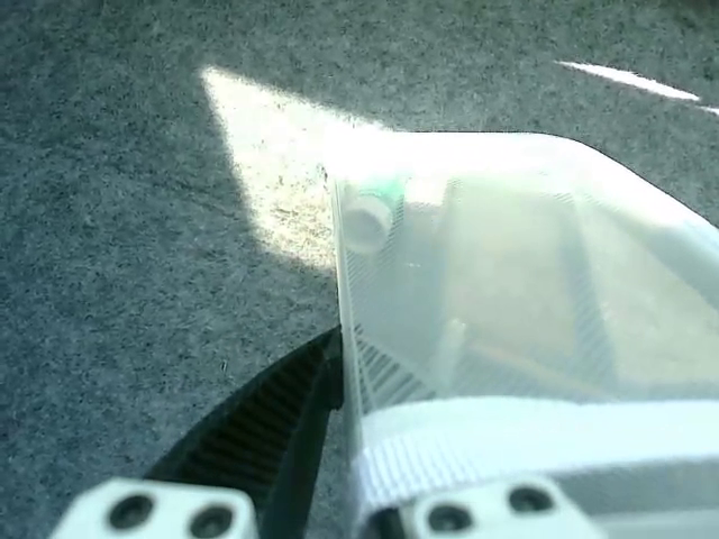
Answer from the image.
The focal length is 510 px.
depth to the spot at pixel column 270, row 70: 27.6 centimeters
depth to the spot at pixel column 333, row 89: 27.5 centimeters
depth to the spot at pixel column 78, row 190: 26.3 centimeters
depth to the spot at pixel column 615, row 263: 26.2 centimeters
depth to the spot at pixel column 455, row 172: 26.5 centimeters
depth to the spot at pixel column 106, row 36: 27.6 centimeters
